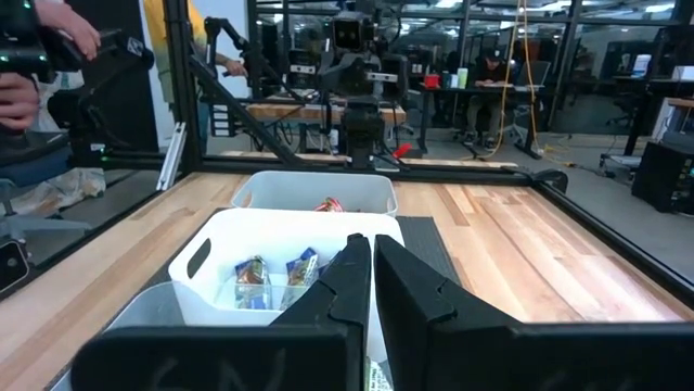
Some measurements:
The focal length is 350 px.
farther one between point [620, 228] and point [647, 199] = point [647, 199]
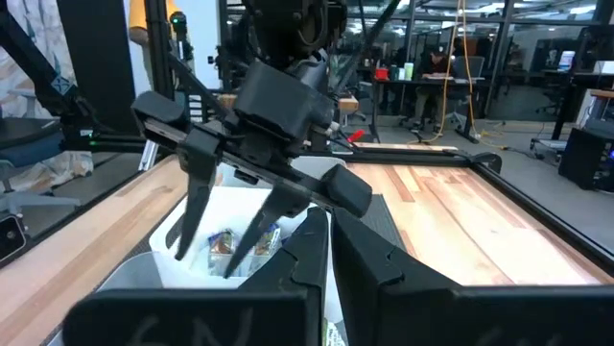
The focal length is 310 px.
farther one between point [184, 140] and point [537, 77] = point [537, 77]
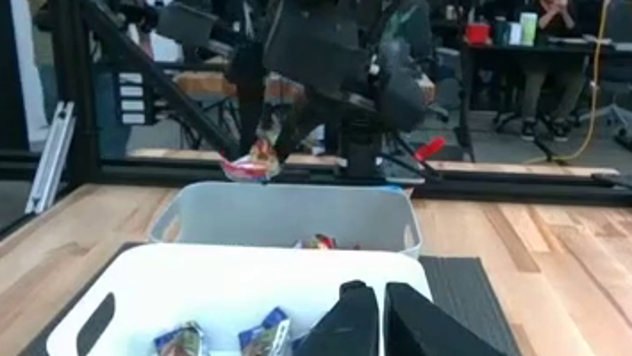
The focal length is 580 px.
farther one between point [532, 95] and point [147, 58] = point [532, 95]
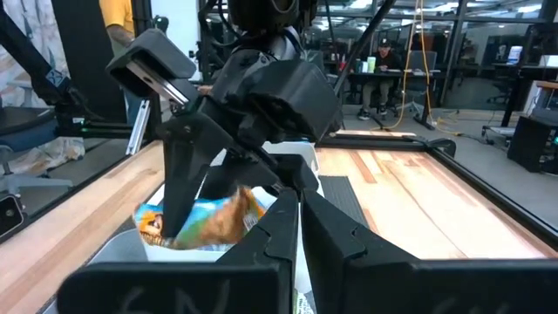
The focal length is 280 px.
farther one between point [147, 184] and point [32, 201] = point [32, 201]
